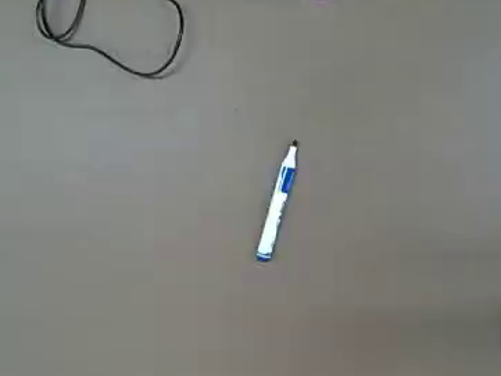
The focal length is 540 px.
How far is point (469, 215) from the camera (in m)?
0.595
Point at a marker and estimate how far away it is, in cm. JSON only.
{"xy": [287, 168], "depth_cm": 58.8}
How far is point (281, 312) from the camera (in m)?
0.616
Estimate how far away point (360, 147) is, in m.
0.592
